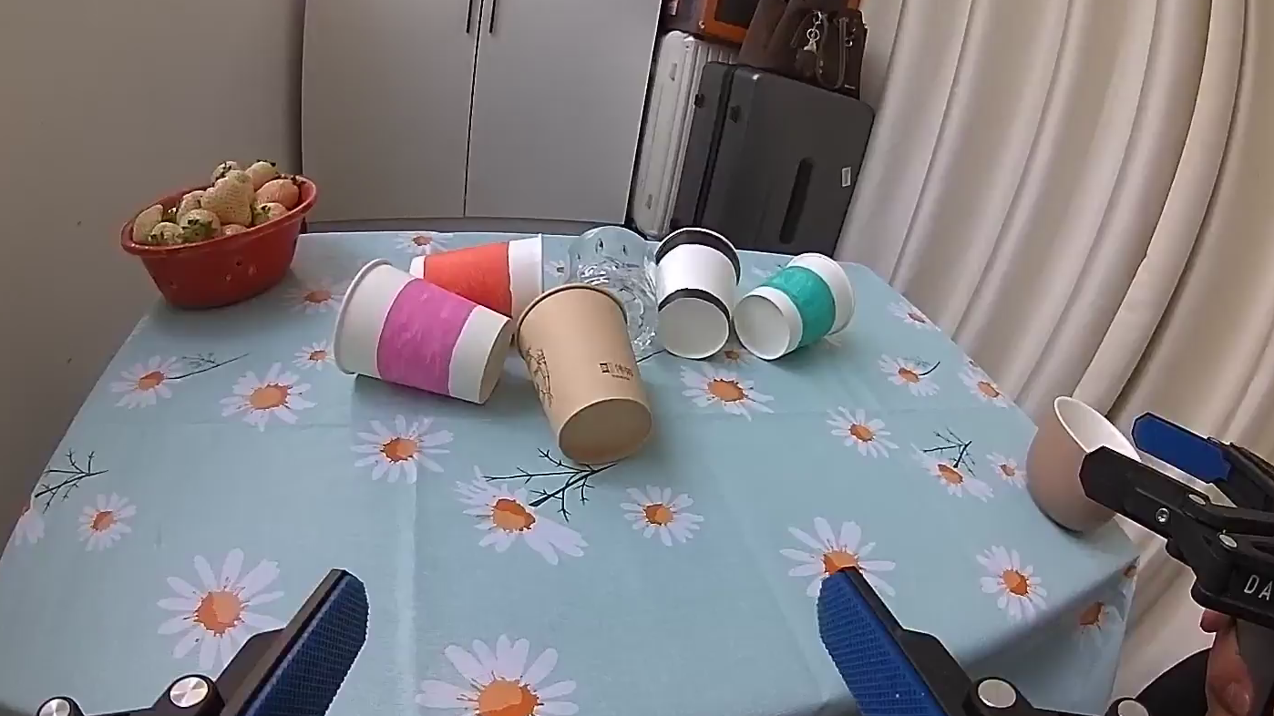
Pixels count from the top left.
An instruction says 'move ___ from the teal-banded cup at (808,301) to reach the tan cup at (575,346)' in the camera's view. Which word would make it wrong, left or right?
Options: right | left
right
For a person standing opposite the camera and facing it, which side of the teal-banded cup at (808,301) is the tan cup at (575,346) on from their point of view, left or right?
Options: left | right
right
